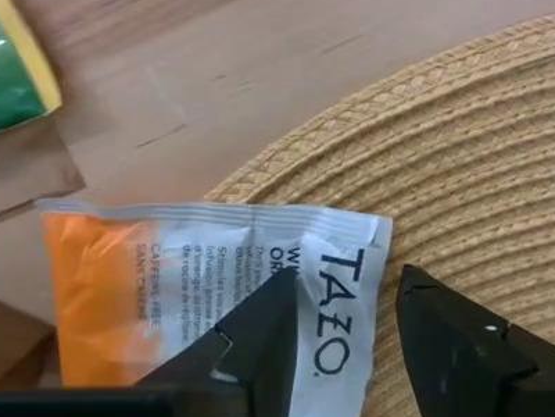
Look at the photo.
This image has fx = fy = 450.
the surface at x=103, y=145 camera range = 0.112m
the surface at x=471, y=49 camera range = 0.095m
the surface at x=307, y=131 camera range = 0.104m
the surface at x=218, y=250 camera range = 0.100m
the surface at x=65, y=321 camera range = 0.106m
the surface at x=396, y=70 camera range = 0.098m
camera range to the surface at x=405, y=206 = 0.105m
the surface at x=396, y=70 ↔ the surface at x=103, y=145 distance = 0.071m
